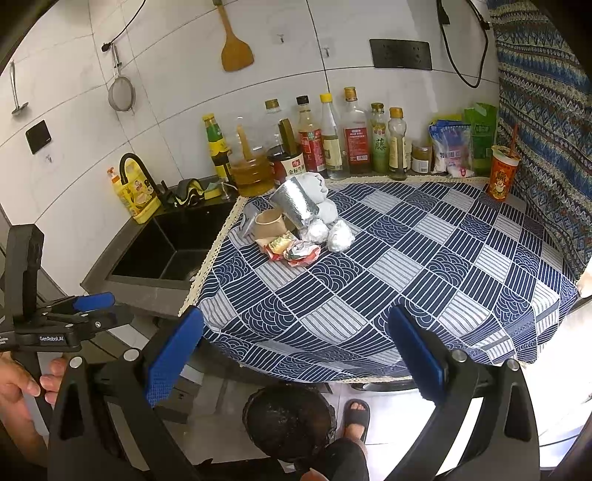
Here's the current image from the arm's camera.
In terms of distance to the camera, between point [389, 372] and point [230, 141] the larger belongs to point [230, 141].
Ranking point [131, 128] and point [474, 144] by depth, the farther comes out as point [131, 128].
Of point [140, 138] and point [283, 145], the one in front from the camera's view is point [283, 145].
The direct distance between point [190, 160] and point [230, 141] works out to 22.2 cm.
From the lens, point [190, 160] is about 73.9 cm away.
